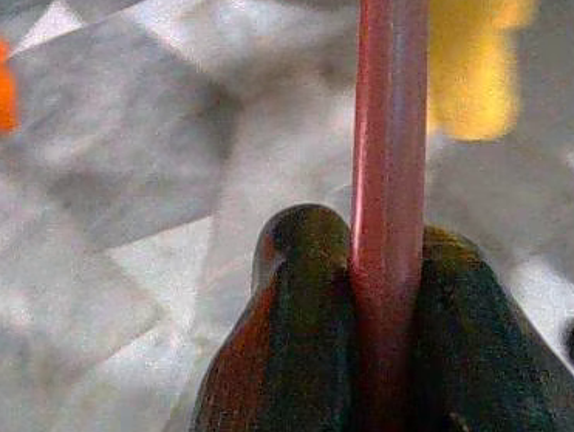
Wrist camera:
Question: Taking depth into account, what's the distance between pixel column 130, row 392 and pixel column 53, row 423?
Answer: Approx. 11.0cm

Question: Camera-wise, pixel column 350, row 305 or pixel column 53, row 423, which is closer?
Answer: Pixel column 350, row 305

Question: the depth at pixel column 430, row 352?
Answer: Approx. 6.5cm

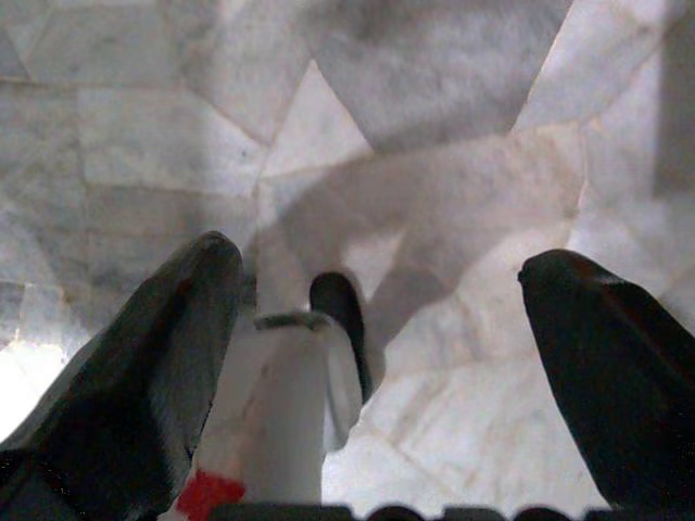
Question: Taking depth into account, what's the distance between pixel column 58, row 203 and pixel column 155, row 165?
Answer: Approx. 15.6cm

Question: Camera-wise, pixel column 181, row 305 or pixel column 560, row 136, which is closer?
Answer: Pixel column 181, row 305

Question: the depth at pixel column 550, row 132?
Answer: Approx. 61.2cm

